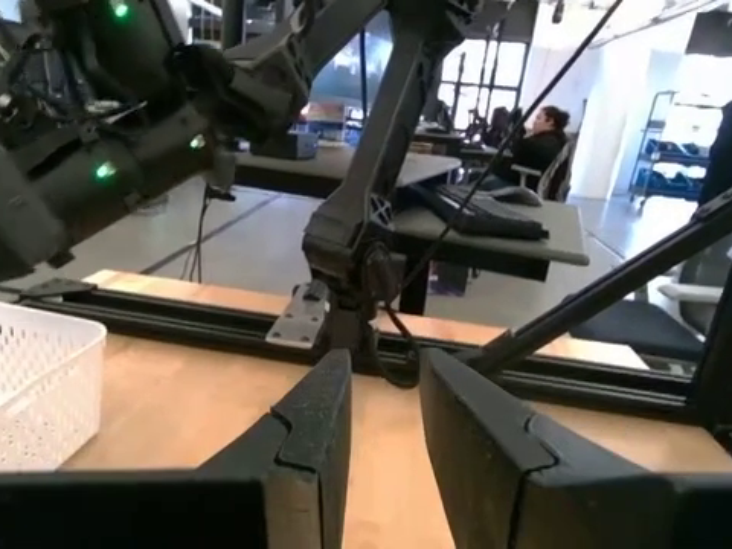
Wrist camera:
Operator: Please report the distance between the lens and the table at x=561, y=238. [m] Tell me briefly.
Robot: The table at x=561, y=238 sits 0.912 meters from the camera.
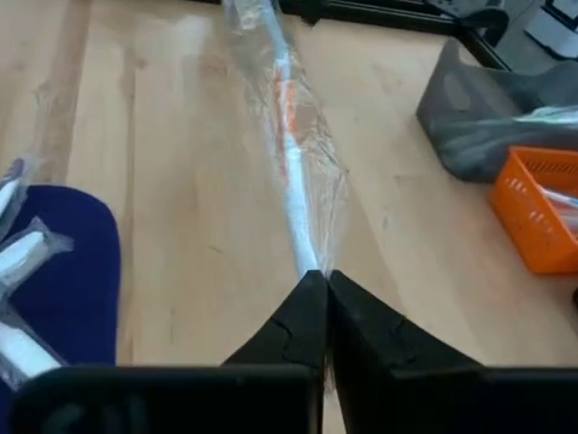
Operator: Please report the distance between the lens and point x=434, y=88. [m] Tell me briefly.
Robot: Point x=434, y=88 sits 0.418 meters from the camera.
